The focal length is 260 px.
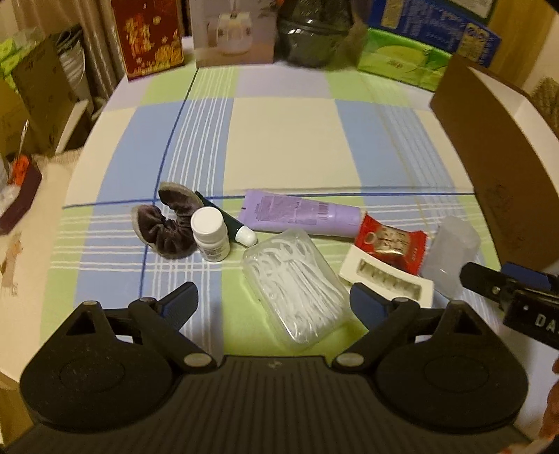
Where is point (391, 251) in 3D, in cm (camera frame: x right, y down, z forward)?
(9.9, 2.5, 20.5)

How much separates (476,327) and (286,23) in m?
0.433

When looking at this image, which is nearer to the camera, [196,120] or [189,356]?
[189,356]

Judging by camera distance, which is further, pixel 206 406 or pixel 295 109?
pixel 295 109

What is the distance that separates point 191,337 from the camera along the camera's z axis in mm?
183

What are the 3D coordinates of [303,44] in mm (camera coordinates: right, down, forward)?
(44, -280, 340)

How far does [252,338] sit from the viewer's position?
18.7 centimetres

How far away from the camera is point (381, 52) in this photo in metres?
0.360

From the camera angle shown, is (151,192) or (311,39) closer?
(151,192)

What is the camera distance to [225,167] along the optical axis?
26.9 cm

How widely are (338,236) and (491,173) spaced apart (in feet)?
0.779

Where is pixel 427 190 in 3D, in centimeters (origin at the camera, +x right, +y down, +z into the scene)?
(18.6, -3.9, 27.6)

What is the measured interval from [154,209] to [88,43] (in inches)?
54.77

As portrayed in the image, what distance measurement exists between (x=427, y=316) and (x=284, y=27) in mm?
421

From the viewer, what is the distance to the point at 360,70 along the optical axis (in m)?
0.407

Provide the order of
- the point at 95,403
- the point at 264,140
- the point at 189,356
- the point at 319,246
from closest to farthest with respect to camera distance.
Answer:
the point at 95,403
the point at 189,356
the point at 319,246
the point at 264,140

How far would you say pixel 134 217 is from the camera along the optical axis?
0.191m

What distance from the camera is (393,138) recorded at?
1.037 ft

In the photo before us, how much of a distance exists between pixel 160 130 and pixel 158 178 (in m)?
0.082

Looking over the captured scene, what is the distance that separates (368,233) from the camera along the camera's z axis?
0.724 feet

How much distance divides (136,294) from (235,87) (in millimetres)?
312

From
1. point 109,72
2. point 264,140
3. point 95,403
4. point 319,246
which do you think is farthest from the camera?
point 109,72

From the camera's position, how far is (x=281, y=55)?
0.398 m
